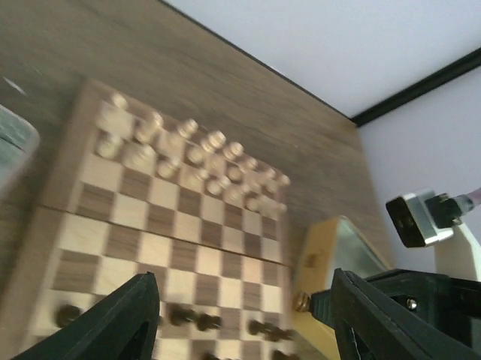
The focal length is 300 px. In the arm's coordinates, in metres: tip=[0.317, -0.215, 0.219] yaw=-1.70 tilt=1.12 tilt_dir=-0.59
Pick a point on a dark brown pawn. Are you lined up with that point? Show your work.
Dark brown pawn: at (181, 315)
Spot straight below the gripper: (74, 320)
Offset right in the image ≈ 0.086 m
Offset up in the image ≈ 0.008 m
Image right, in the arm's axes = (cos(yaw), sin(yaw)) = (cos(-1.70), sin(-1.70)) = (-0.129, -0.992)
Image up, in the arm's axes = (-sin(yaw), cos(yaw)) = (0.992, -0.129)
Move = offset right × image right + offset up × image up = 0.086 × (-0.129, -0.992) + 0.008 × (0.992, -0.129) = (-0.003, -0.086) m
Goal = tip + move = (0.317, -0.215) + (-0.003, -0.086) = (0.314, -0.301) m
Length of the move = √((-0.003)² + (-0.086)²) = 0.086 m
Lined up (within 0.02 m)? 0.086 ≥ 0.02, so no
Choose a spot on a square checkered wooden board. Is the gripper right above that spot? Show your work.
Square checkered wooden board: at (98, 254)
Spot straight below the gripper: (74, 320)
Offset right in the image ≈ 0.006 m
Offset up in the image ≈ 0.049 m
Image right, in the arm's axes = (cos(yaw), sin(yaw)) = (cos(-1.70), sin(-1.70)) = (-0.129, -0.992)
Image up, in the arm's axes = (-sin(yaw), cos(yaw)) = (0.992, -0.129)
Move = offset right × image right + offset up × image up = 0.006 × (-0.129, -0.992) + 0.049 × (0.992, -0.129) = (0.048, -0.012) m
Goal = tip + move = (0.317, -0.215) + (0.048, -0.012) = (0.365, -0.227) m
Length of the move = √(0.048² + (-0.012)²) = 0.049 m
Lined up (within 0.02 m)? 0.049 ≥ 0.02, so no
